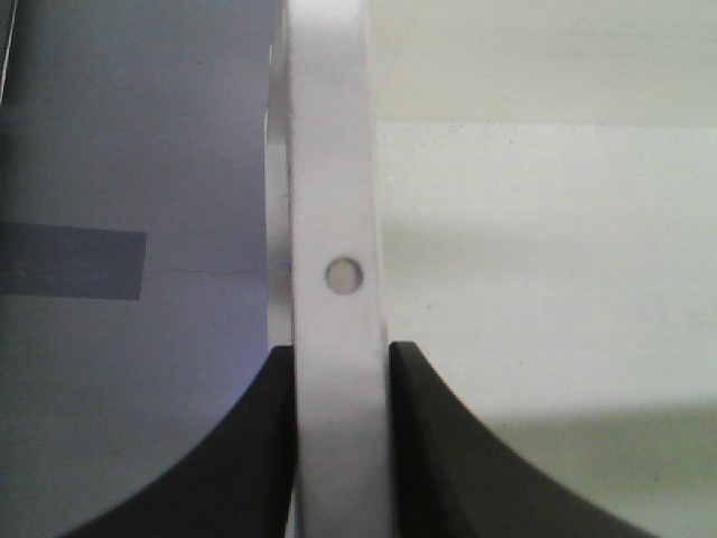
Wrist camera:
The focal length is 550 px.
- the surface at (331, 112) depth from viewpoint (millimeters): 104
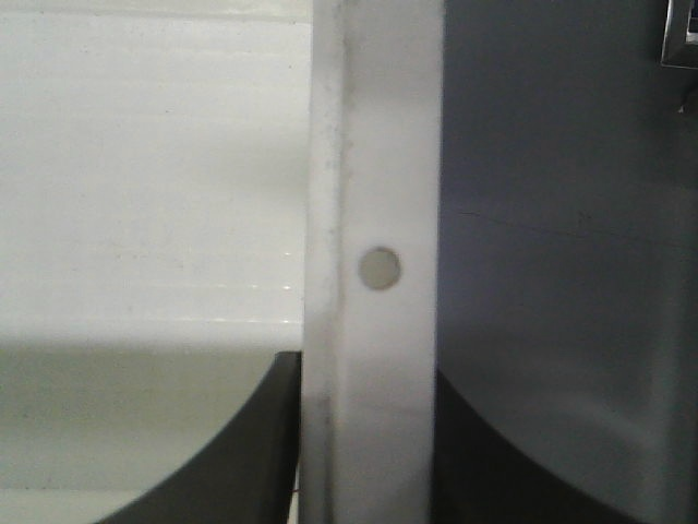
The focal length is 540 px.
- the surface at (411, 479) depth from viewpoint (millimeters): 79
